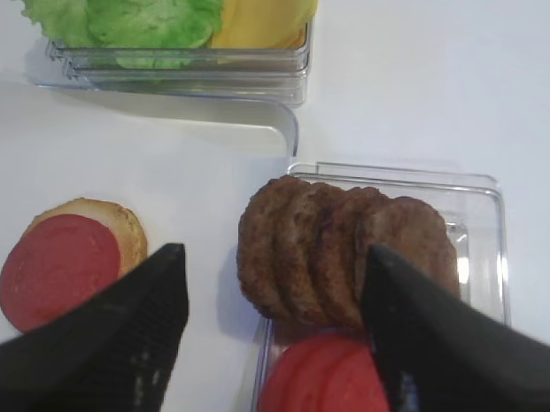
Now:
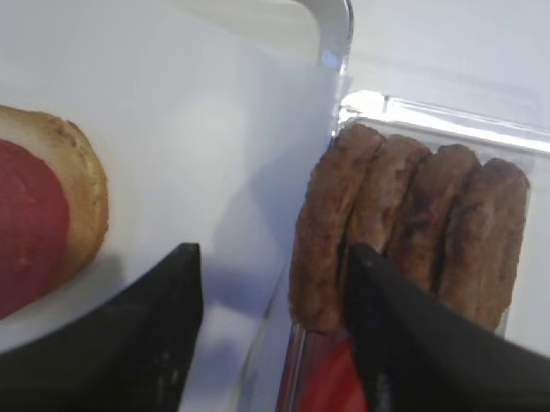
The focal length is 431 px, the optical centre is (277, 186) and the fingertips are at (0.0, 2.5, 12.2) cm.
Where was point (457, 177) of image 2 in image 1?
[357, 200]
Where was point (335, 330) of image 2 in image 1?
[279, 309]
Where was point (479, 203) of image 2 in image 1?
[372, 213]
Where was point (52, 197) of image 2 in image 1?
[110, 248]
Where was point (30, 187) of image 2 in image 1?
[98, 243]
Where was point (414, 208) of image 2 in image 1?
[323, 217]
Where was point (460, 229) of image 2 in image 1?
[361, 231]
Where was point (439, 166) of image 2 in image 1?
[344, 194]
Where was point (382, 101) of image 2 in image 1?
[314, 167]
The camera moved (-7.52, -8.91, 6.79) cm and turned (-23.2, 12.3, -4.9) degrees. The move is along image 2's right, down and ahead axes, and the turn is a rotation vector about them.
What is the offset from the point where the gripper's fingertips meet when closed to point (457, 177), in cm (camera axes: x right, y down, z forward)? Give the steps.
Same point in image 1: (357, 200)
Lens distortion: small
Corrected for the turn = (357, 200) rotated by (23.2, -12.3, 4.9) degrees = (271, 22)
Shift in x = 271 − 457 = -186 px
Pixels from centre = 271 − 277 = -6 px
Depth = (focal length × move right − pixels from centre × move ahead) ÷ shift = (431 × (-7.52) − (-6) × 6.79) ÷ (-186) = (-3241.12 − (-40.74)) ÷ (-186) = -3200.38 ÷ (-186) = 17.2 cm
Right of the camera = (x − centre x) × depth ÷ focal length = (457 − 277) × 17.2 ÷ 431 = 7.2 cm
Down from the camera = (y − centre y) × depth ÷ focal length = (177 − 186) × 17.2 ÷ 431 = -0.4 cm
Offset = (right, down, depth) − fingertips = (7.2, -0.4, 17.2) − (0.0, 2.5, 12.2) = (7.2, -2.9, 5.0) cm
If I closed now, would that point be between the fingertips? no
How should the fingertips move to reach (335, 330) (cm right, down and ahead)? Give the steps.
Same point in image 1: (279, 309)
Lens distortion: small
Corrected for the turn = (279, 309) rotated by (23.2, -12.3, 4.9) degrees = (182, 127)
Shift in y = 127 − 330 = -203 px
Pixels from centre = 127 − 186 = -59 px
Depth = (focal length × move down − pixels from centre × move ahead) ÷ shift = (431 × (-8.91) − (-59) × 6.79) ÷ (-203) = (-3840.21 − (-400.61)) ÷ (-203) = -3439.6 ÷ (-203) = 16.9 cm
Right of the camera = (x − centre x) × depth ÷ focal length = (335 − 277) × 16.9 ÷ 431 = 2.3 cm
Down from the camera = (y − centre y) × depth ÷ focal length = (330 − 186) × 16.9 ÷ 431 = 5.6 cm
Offset = (right, down, depth) − fingertips = (2.3, 5.6, 16.9) − (0.0, 2.5, 12.2) = (2.3, 3.1, 4.7) cm
If I closed now, would that point be between the fingertips? no
